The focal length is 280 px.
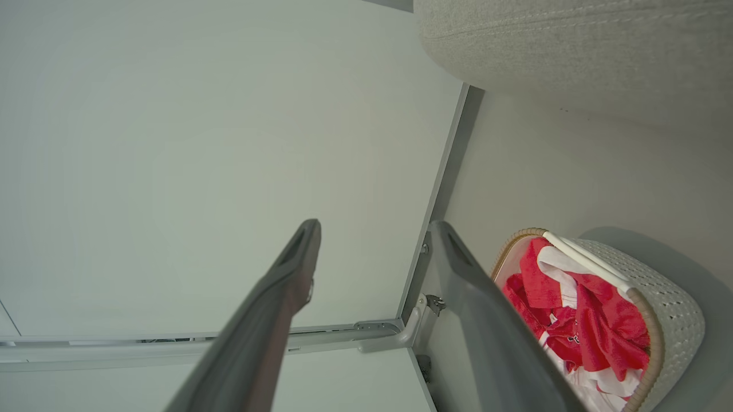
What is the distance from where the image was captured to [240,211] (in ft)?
2.51

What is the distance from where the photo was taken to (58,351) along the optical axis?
2.363 feet

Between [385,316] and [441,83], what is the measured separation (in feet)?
2.73

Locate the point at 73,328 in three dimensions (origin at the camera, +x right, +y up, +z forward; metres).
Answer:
(-0.904, -0.321, 0.813)

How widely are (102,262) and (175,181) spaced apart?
327mm

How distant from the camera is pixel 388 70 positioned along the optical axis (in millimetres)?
667

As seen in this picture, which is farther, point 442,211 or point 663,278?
point 442,211

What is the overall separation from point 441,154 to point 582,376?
0.59m

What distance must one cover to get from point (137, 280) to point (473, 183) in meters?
1.00

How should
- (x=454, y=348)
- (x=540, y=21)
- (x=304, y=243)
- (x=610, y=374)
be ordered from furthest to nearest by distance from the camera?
(x=454, y=348) > (x=610, y=374) > (x=540, y=21) > (x=304, y=243)

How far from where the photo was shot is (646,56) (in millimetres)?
149

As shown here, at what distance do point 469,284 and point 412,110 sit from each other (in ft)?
2.37

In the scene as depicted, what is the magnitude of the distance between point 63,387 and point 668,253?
1.29m

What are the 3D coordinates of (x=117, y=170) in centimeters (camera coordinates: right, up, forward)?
(-57.4, 12.3, 62.7)

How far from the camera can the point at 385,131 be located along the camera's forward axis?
29.11 inches

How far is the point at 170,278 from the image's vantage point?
31.93 inches

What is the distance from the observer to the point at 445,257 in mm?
92

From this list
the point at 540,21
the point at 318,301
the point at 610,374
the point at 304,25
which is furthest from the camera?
the point at 318,301

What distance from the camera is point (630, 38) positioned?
0.15 meters

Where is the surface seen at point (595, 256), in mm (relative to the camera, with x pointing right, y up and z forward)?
(270, -38, 326)

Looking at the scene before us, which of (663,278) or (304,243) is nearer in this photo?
(304,243)

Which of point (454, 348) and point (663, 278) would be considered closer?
point (663, 278)

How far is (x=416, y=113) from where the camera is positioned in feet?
2.40
